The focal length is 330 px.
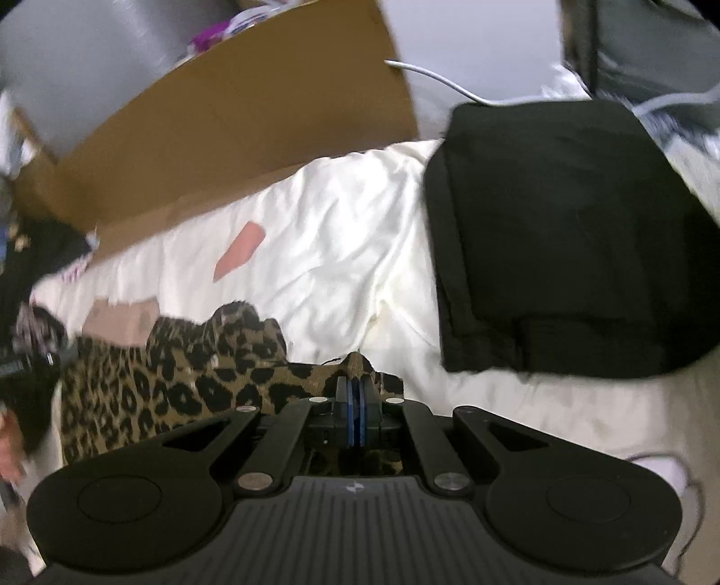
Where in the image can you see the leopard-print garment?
(189,373)

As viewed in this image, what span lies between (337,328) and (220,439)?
0.613 ft

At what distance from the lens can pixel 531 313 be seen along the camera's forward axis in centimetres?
18.4

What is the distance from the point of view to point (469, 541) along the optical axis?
0.132 feet

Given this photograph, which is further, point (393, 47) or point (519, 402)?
point (393, 47)

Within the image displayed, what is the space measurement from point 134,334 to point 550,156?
18.86 inches

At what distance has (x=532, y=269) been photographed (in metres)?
0.193

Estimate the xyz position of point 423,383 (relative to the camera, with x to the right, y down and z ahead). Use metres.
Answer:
(0.045, 0.053, 0.215)

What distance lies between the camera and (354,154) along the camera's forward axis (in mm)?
366

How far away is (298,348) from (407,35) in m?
0.349

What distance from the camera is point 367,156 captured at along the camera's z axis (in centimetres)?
35.6

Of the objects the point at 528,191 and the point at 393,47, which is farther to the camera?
the point at 393,47

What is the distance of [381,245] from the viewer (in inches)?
10.93

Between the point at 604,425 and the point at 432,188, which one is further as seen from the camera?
the point at 432,188

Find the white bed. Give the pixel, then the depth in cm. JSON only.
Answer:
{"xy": [351, 269], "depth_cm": 27.9}

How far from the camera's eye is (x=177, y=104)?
0.372 meters

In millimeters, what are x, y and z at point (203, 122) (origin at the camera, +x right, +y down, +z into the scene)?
(-222, -264, 399)

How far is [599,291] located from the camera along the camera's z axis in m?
0.169

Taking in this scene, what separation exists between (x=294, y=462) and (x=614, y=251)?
0.747 feet
